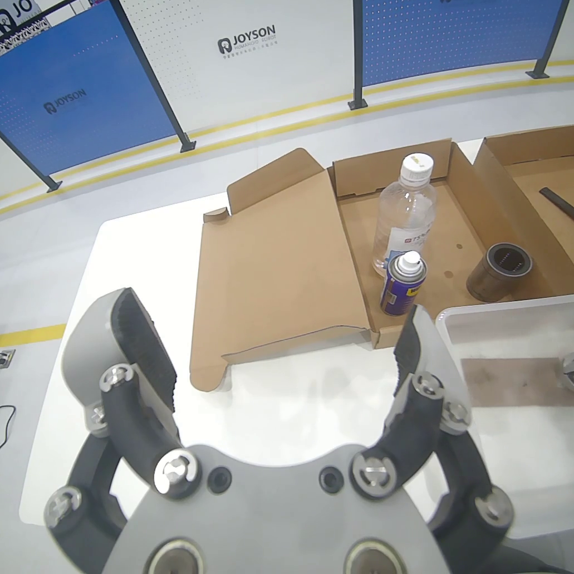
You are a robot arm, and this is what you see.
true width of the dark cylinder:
0.054 m
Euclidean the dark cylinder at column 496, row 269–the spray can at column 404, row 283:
0.118 m
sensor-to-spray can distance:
0.307 m
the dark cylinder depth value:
0.310 m
